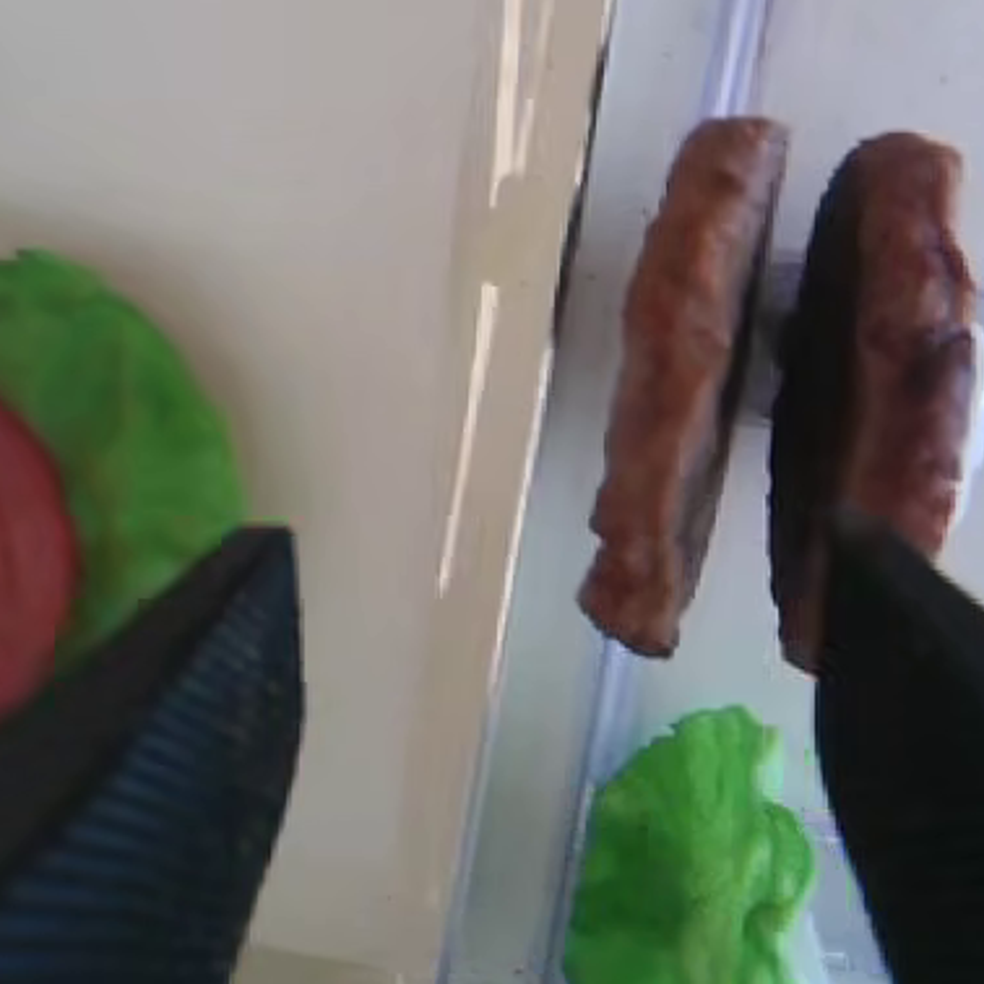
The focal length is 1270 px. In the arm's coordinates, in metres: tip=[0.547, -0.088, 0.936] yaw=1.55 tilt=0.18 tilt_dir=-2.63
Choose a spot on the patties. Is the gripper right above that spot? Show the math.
Patties: pixel (678, 378)
Spot straight below the gripper: (595, 430)
Error right in the image ~ 0.012 m
Error up in the image ~ 0.009 m
Image right, in the arm's axes = (cos(yaw), sin(yaw)) = (cos(1.55), sin(1.55)) = (0.021, 1.000)
Image up, in the arm's axes = (-sin(yaw), cos(yaw)) = (-1.000, 0.021)
Move = error right * image right + error up * image up = 0.012 * (0.021, 1.000) + 0.009 * (-1.000, 0.021) = (-0.009, 0.012) m
Goal = tip + move = (0.547, -0.088) + (-0.009, 0.012) = (0.538, -0.076) m
Distance to move = sqrt((-0.009)**2 + 0.012**2) = 0.015 m
Lined up (within 0.02 m)? 0.015 < 0.02, so yes
